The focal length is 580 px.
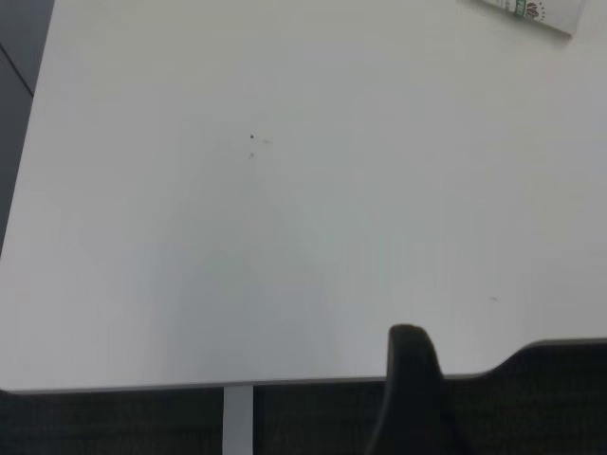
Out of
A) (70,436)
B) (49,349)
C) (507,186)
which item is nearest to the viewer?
(49,349)

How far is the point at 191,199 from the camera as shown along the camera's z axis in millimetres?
532

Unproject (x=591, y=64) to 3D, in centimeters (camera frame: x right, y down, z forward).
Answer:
(28.2, -17.0, 58.9)

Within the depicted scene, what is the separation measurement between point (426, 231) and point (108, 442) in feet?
3.420

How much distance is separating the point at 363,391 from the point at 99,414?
23.28 inches

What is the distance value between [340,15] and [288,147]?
0.176m

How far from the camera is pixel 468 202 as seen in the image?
52.5cm

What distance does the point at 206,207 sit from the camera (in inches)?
20.83

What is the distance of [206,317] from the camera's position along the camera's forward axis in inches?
19.03

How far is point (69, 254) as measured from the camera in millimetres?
511

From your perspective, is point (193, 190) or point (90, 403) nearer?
point (193, 190)

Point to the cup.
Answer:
(541, 12)

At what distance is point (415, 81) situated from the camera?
0.585 metres

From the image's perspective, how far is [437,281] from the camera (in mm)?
493

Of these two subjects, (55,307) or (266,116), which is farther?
(266,116)

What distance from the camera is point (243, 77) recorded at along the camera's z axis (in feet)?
1.946

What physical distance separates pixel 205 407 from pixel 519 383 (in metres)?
0.701

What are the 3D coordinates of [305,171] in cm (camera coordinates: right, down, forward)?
(-0.4, -6.0, 54.3)
